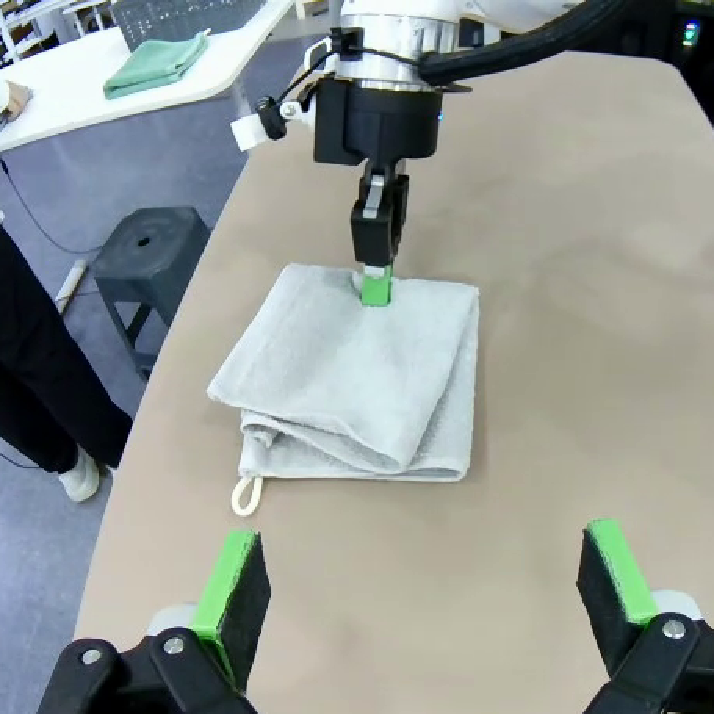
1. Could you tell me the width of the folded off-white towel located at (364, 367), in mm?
196
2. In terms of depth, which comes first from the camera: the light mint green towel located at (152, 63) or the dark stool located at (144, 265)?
light mint green towel
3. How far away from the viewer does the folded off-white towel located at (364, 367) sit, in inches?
16.9
